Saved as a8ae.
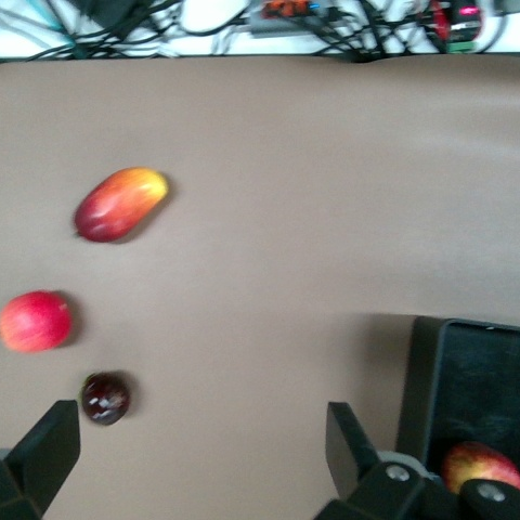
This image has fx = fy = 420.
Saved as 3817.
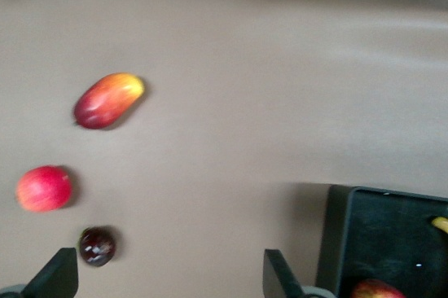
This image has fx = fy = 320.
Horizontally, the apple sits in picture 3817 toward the left.
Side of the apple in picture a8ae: left.
